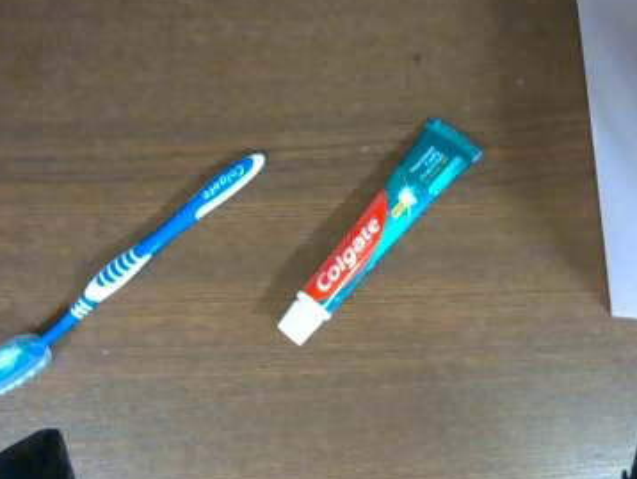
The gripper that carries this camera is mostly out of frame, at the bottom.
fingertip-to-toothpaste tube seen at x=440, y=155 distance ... 24.3 cm
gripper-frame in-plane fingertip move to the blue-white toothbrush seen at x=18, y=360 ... 16.9 cm to the left, then 10.3 cm down
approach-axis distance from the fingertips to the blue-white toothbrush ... 16.4 cm
